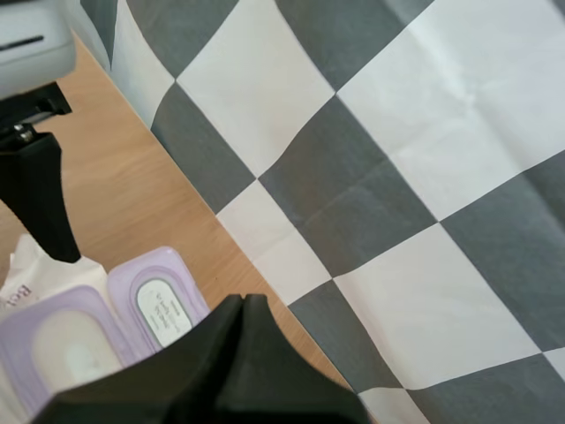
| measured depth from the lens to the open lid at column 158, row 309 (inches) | 10.7 |
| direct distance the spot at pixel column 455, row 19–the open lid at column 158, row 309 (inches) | 12.9 |
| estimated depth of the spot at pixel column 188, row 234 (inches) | 16.5 |
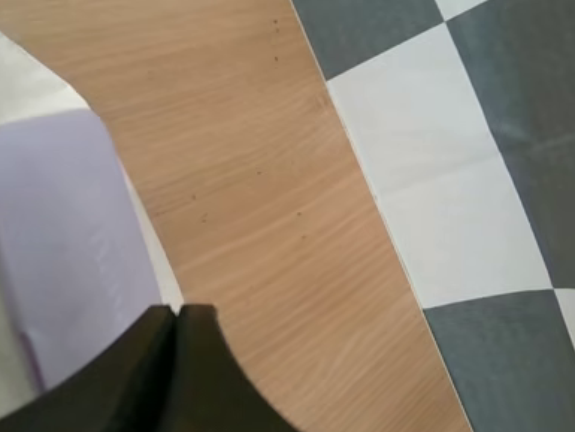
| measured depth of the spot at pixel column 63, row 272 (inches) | 5.0 |
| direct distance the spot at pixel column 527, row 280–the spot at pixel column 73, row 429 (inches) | 12.0 |
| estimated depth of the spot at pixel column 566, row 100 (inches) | 11.0 |
